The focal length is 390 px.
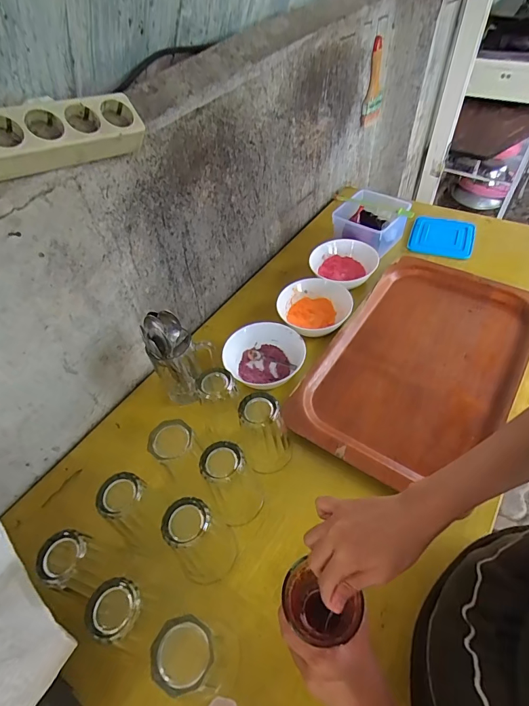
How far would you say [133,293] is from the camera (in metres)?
0.642

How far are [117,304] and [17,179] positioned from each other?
0.227 meters

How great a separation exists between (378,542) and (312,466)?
0.820 ft

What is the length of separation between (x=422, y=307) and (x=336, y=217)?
0.932 feet

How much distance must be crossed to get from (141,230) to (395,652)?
65.5 cm

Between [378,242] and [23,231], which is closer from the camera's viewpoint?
[23,231]

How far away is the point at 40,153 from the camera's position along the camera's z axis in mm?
421

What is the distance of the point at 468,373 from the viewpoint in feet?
2.199

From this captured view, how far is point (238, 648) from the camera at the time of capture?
0.468m

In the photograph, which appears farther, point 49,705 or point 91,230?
point 91,230

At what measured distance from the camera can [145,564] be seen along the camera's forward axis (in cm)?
51.7

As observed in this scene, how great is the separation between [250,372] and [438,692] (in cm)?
48.9

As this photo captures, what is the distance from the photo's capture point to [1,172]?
409mm

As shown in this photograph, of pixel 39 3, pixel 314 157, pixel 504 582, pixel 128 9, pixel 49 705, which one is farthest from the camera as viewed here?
pixel 314 157

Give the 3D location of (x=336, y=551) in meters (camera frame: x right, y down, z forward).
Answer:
(0.064, 0.176, 0.344)

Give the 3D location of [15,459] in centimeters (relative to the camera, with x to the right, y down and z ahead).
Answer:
(-37.5, 16.0, 58.3)

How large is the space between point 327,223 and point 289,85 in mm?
353

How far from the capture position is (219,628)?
48.1 cm

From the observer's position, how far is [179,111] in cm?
57.1

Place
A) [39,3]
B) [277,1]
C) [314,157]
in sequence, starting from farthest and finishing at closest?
[314,157] > [277,1] > [39,3]

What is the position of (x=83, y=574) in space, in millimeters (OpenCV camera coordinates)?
(-201, 246, 430)

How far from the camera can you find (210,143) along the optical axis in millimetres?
648

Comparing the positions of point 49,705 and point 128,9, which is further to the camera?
point 128,9
